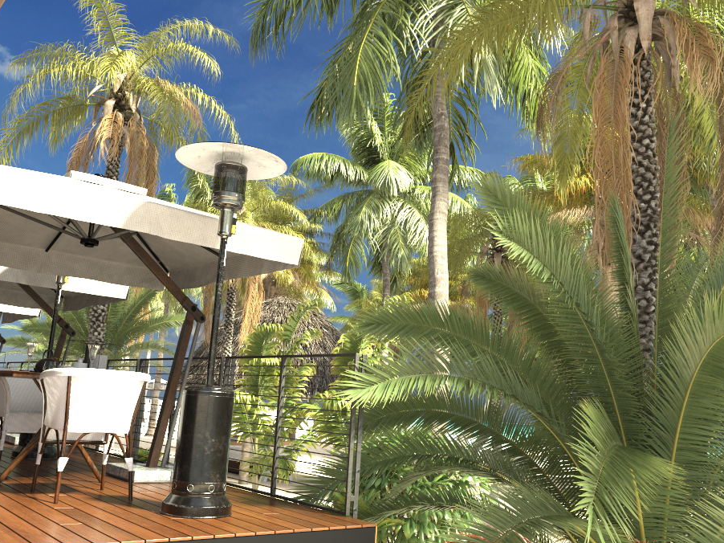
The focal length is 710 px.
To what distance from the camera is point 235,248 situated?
499 cm

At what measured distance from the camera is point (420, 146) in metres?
16.6

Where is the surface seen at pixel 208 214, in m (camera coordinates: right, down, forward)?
(-1.13, -0.41, 5.21)

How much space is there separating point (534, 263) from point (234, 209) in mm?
1926

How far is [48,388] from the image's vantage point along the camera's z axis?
447 cm

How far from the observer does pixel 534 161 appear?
1948cm

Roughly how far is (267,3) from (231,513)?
11709mm

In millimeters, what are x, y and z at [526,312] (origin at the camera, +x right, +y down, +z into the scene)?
(1503, 371, 6522)

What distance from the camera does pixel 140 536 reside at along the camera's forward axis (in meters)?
3.36

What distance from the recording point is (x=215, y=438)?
13.4ft

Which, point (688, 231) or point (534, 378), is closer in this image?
point (534, 378)

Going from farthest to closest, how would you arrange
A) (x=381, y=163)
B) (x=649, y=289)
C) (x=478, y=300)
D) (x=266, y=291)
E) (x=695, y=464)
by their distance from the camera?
(x=266, y=291) > (x=381, y=163) > (x=478, y=300) > (x=649, y=289) > (x=695, y=464)

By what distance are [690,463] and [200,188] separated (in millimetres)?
38058

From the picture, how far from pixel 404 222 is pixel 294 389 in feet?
57.3

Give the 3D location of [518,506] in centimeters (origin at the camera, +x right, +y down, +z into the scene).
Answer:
(92, 138, 420)

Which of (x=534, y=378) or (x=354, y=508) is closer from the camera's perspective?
(x=354, y=508)

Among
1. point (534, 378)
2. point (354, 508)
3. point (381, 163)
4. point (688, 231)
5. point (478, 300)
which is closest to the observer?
point (354, 508)

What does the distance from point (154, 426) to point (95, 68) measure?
30905 millimetres

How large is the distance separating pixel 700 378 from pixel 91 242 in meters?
4.38

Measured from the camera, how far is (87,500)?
14.3 ft

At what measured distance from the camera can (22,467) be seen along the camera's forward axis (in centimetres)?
585

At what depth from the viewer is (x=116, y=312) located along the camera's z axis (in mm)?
19944

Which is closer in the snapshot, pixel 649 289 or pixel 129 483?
pixel 129 483
